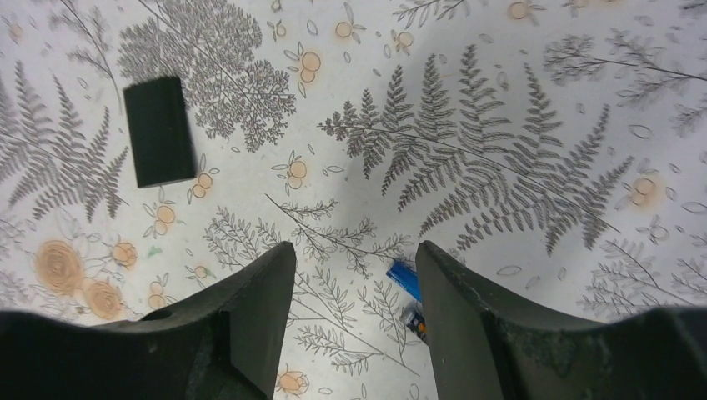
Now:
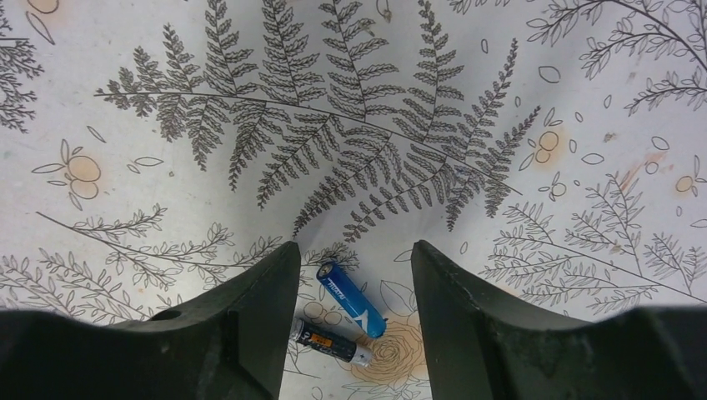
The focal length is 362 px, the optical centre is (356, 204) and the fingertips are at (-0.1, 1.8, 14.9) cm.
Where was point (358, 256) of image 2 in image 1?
[467, 262]
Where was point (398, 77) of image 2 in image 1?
[510, 127]
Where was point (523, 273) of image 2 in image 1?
[625, 312]
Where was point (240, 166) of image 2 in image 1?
[391, 178]
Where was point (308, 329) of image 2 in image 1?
[417, 318]
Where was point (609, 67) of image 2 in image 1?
[699, 128]
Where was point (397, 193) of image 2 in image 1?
[503, 214]
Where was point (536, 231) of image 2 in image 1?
[637, 270]
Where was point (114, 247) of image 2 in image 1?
[299, 224]
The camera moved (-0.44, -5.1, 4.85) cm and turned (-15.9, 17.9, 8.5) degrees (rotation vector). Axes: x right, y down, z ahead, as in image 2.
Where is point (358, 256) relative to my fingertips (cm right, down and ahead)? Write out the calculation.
Same point in image 1: (467, 262)
Lens distortion: small
With the camera's turn undone = (467, 262) rotated by (15.9, -17.9, -8.5) degrees = (350, 152)
Shift in y = 152 - 256 = -104 px
Pixels from centre = 152 - 204 = -52 px
Depth = (focal length * move down - pixels from centre * move ahead) / shift = (362 * (-5.1) - (-52) * 4.85) / (-104) = (-1846.2 - (-252.2)) / (-104) = -1594 / (-104) = 15.3 cm
Right of the camera = (x - centre x) * depth / focal length = (358 - 356) * 15.3 / 362 = 0.1 cm
Down from the camera = (y - centre y) * depth / focal length = (256 - 204) * 15.3 / 362 = 2.2 cm
From the fingertips = (right, down, depth) - fingertips = (0.1, 2.2, 15.3) - (-0.1, 1.8, 14.9) = (0.2, 0.4, 0.4) cm
Would closing now pinch that exact spot? yes
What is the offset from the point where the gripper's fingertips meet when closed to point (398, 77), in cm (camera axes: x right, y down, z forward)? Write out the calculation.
Same point in image 1: (510, 127)
Lens distortion: small
With the camera's turn undone = (510, 127) rotated by (15.9, -17.9, -8.5) degrees = (377, 8)
Shift in y = 8 - 77 = -69 px
Pixels from centre = 8 - 204 = -196 px
Depth = (focal length * move down - pixels from centre * move ahead) / shift = (362 * (-5.1) - (-196) * 4.85) / (-69) = (-1846.2 - (-950.6)) / (-69) = -895.6 / (-69) = 13.0 cm
Right of the camera = (x - centre x) * depth / focal length = (398 - 356) * 13.0 / 362 = 1.5 cm
Down from the camera = (y - centre y) * depth / focal length = (77 - 204) * 13.0 / 362 = -4.6 cm
From the fingertips = (right, down, depth) - fingertips = (1.5, -4.6, 13.0) - (-0.1, 1.8, 14.9) = (1.6, -6.4, -1.9) cm
Would closing now pinch that exact spot? no
